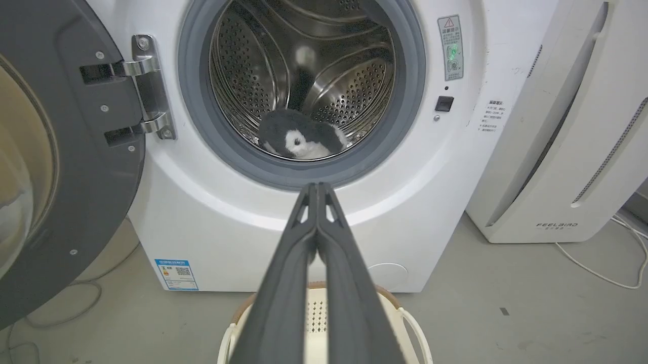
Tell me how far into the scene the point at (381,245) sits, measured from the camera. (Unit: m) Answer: 0.495 m.
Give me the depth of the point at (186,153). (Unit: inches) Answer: 15.5 in.
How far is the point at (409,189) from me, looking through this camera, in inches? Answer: 17.0 in.
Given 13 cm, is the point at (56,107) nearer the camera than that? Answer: Nope.
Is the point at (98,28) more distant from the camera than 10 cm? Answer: Yep.
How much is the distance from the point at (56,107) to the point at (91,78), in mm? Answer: 52 mm.
